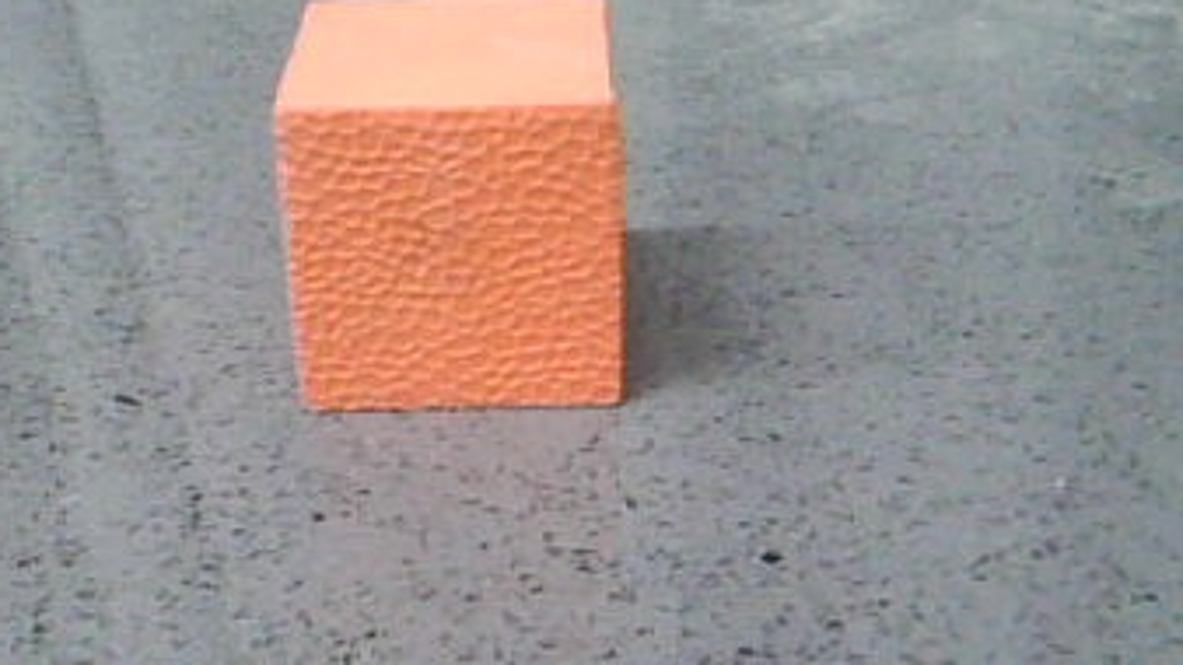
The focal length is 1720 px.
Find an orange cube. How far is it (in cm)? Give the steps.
Location: (449, 131)
Edge pixels: (285, 203), (621, 203)
Span in pixels = 621 - 285 = 336 px
True span ~ 5.8 cm
Depth = focal length * true span / span in pixels = 1720 * 5.8 / 336 = 29.7 cm
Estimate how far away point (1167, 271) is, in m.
0.359
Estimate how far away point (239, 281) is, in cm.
36.9
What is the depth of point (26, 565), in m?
0.276
